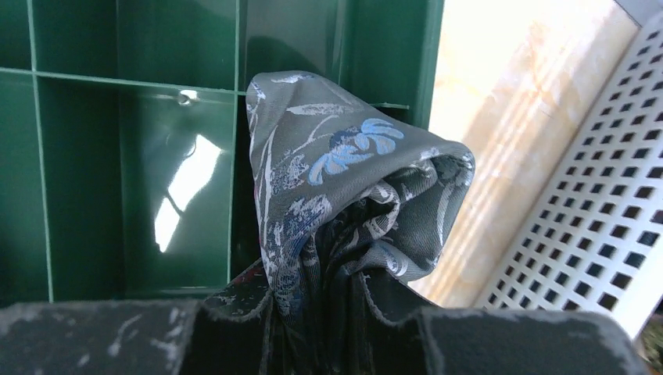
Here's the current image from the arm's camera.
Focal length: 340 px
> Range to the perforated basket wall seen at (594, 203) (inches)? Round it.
7 inches
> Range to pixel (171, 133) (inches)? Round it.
7 inches
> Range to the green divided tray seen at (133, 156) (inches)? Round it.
7 inches
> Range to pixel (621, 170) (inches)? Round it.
7 inches
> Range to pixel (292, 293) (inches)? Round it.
3 inches
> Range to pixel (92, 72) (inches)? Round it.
6 inches
